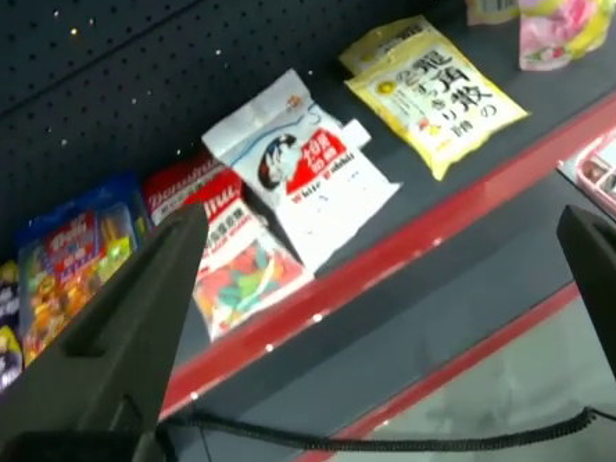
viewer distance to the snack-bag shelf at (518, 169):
499 millimetres.
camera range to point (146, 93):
587 millimetres.
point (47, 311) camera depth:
547 millimetres.
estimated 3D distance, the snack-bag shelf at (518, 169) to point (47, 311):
558 millimetres.
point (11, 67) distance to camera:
514 millimetres.
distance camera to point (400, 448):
824 millimetres.
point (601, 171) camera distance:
851 millimetres.
